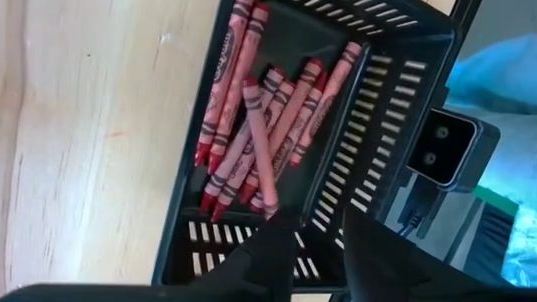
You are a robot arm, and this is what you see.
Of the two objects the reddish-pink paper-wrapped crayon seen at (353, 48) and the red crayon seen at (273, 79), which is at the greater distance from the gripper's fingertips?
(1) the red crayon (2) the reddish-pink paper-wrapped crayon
2
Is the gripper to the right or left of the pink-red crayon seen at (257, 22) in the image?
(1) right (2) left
1
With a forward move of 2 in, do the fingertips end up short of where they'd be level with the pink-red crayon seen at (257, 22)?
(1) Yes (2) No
1
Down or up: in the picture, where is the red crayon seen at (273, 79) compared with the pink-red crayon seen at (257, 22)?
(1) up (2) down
2
